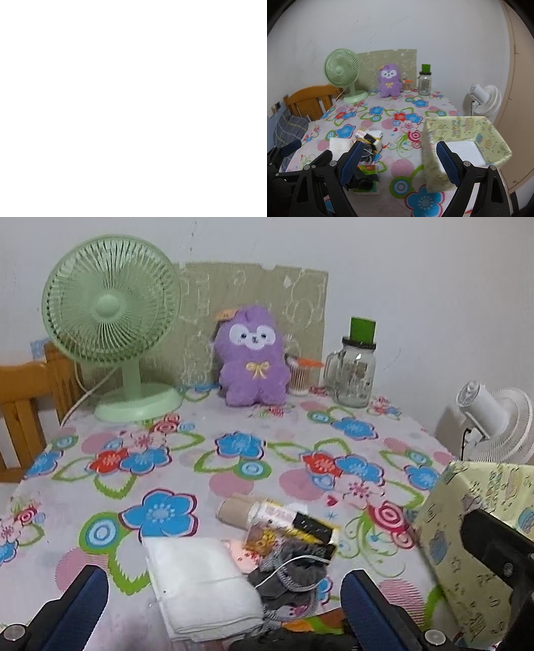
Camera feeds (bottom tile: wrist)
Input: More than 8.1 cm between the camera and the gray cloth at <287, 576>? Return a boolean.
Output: true
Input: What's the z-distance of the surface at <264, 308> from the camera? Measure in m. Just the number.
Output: 0.643
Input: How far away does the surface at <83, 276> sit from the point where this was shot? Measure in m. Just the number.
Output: 0.351
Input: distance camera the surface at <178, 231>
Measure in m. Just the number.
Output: 0.535
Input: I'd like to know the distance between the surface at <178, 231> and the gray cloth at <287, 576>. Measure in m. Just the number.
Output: 0.655
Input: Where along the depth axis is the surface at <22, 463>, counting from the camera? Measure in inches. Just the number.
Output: 24.8
